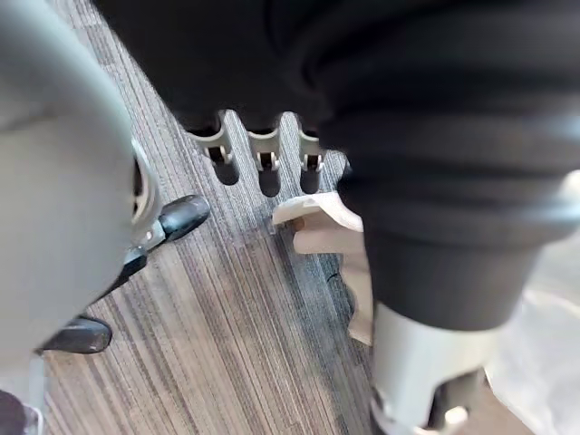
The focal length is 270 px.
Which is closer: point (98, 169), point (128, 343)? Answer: Pretty sure it's point (98, 169).
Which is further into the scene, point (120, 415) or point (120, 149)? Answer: It's point (120, 415).
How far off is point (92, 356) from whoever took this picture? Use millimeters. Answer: Estimated at 492mm.
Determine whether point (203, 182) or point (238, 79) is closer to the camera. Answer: It looks like point (238, 79) is nearer.
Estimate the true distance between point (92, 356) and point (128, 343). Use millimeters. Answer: Straight line: 58mm.
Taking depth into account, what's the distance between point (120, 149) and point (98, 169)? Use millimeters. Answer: About 14mm.
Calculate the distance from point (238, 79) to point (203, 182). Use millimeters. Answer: Roughly 501mm in a straight line.
